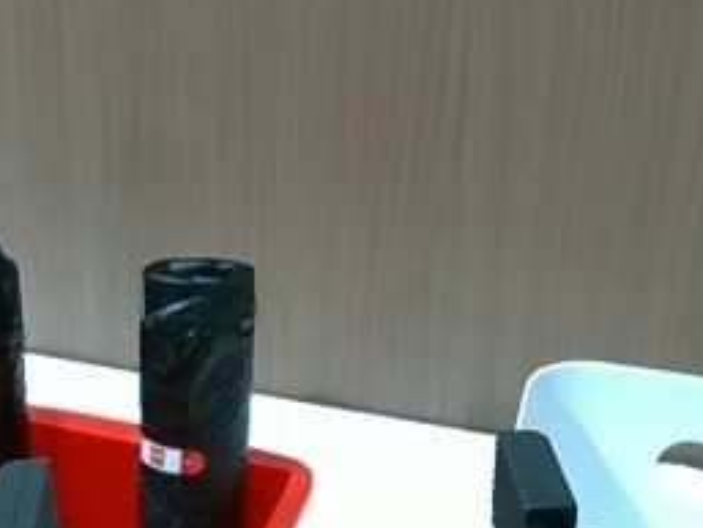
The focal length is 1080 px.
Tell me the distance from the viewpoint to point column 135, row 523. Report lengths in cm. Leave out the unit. 50.1
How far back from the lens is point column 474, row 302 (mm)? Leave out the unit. 613
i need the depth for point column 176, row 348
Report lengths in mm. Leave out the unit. 419
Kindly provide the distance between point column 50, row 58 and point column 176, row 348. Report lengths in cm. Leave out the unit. 26.1
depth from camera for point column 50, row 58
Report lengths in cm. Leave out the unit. 60.3
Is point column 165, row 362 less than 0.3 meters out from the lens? no
